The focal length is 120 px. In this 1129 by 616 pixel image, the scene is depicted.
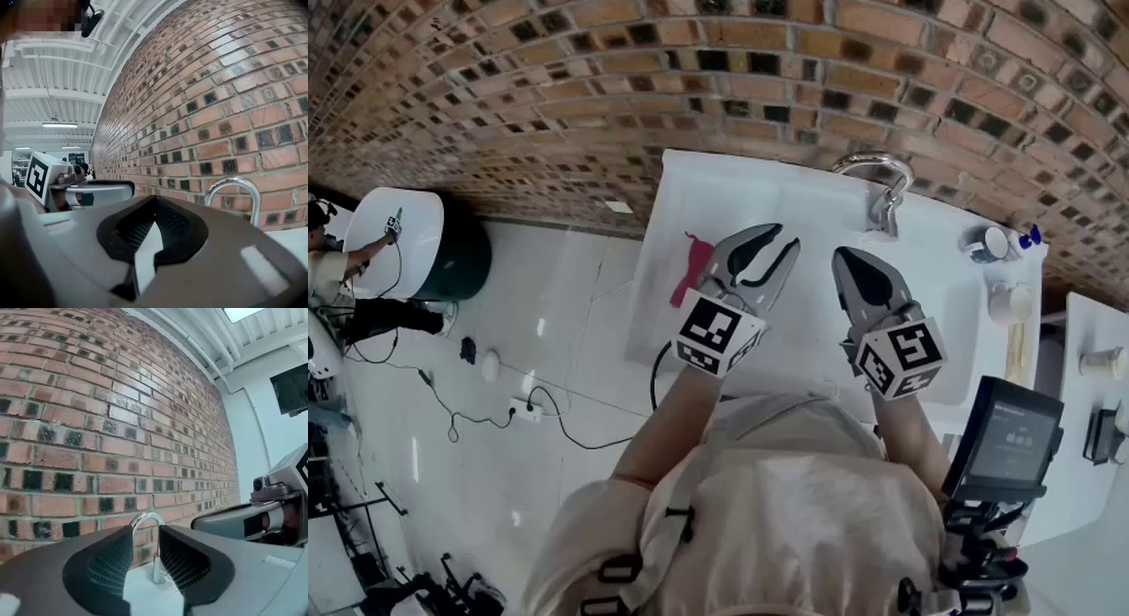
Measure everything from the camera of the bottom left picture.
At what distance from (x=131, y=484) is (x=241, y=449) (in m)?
1.510

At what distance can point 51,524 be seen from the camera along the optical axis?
0.212 meters

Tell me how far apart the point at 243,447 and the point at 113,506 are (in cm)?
160.1

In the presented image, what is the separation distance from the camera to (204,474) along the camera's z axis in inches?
27.94

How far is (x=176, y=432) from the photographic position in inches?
23.23

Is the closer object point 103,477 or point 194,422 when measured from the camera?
point 103,477

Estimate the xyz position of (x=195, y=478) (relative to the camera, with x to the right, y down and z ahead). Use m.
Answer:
(0.228, 0.087, 0.636)

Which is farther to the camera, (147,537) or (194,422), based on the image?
(194,422)

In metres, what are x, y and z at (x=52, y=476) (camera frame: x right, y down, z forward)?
(-0.249, 0.034, 0.237)

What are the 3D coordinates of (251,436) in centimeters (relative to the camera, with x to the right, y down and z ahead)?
(118.7, -31.6, 125.1)

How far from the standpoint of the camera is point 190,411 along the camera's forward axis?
2.445 ft

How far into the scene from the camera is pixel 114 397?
0.395m

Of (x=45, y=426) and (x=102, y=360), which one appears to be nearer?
(x=45, y=426)

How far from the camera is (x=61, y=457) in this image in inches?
10.18

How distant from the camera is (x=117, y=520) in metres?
0.324

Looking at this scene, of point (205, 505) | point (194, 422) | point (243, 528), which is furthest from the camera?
point (194, 422)

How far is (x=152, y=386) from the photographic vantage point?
547 millimetres

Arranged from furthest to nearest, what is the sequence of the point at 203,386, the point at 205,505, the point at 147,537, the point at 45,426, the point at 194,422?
the point at 203,386 > the point at 194,422 > the point at 205,505 > the point at 147,537 > the point at 45,426

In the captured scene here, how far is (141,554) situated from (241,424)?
1730 millimetres

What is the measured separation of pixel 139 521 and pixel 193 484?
0.417m

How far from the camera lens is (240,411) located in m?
1.349

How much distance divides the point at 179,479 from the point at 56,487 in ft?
1.524

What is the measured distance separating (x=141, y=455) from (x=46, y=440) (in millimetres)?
299
